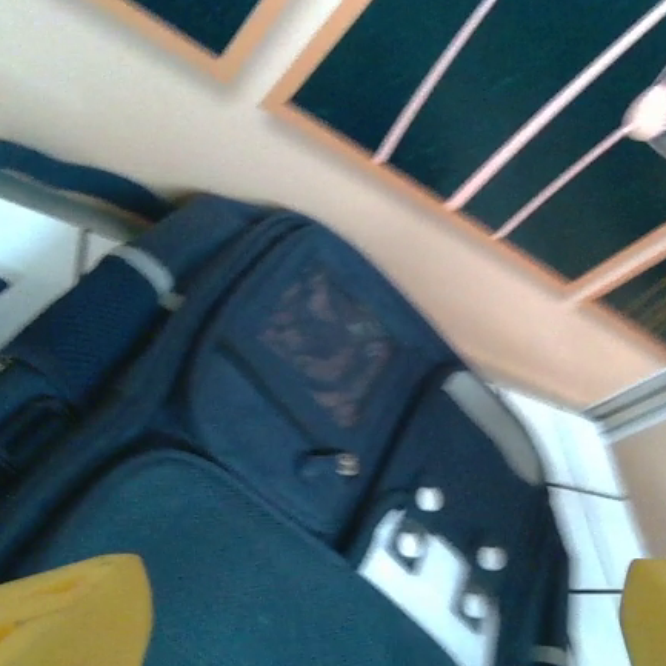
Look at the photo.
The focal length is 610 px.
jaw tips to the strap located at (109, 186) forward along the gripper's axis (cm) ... 30.1
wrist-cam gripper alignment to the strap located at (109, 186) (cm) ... 16.1 to the left, 0.8 up
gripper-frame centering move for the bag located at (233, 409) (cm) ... 7.0 to the left, 7.4 down
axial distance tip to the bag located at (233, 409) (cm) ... 18.0
